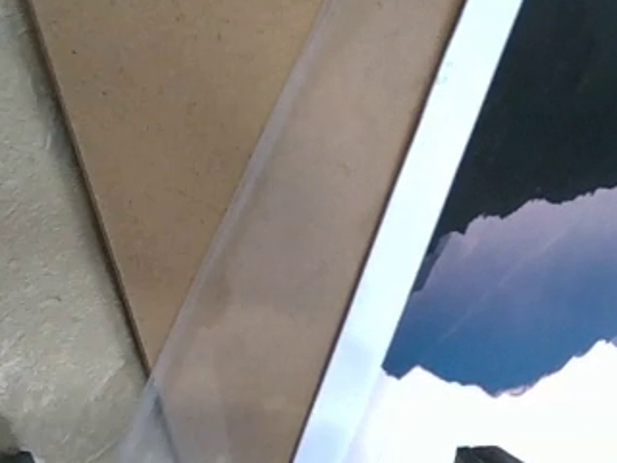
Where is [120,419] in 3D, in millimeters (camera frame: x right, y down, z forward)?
(-36, 36, 154)

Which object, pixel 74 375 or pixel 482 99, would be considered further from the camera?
pixel 482 99

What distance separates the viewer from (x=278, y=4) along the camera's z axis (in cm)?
14.4

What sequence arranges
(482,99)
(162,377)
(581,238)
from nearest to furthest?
(162,377) < (482,99) < (581,238)

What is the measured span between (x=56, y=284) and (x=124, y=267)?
12 mm

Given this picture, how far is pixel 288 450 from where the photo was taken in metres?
0.183

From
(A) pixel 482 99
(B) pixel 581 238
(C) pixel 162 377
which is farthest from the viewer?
(B) pixel 581 238

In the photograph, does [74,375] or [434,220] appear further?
[434,220]

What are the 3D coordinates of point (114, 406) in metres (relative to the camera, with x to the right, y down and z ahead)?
(-0.037, 0.033, 0.152)

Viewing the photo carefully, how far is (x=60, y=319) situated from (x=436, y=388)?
0.337 feet

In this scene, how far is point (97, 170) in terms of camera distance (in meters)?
0.133

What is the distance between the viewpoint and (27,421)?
0.142m

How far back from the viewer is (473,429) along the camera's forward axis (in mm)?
223

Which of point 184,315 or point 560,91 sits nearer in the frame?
point 184,315

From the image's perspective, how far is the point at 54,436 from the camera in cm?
14.7

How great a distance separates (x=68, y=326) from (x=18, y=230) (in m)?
0.020

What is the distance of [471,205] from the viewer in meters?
0.190

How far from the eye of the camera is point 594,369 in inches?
9.83

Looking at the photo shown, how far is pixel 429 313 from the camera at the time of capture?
7.66 inches

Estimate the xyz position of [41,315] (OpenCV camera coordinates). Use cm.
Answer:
(-4.5, 1.4, 13.7)

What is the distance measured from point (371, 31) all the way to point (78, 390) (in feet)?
0.278

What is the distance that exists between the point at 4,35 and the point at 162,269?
0.047m

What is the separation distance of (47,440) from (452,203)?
9.9 cm
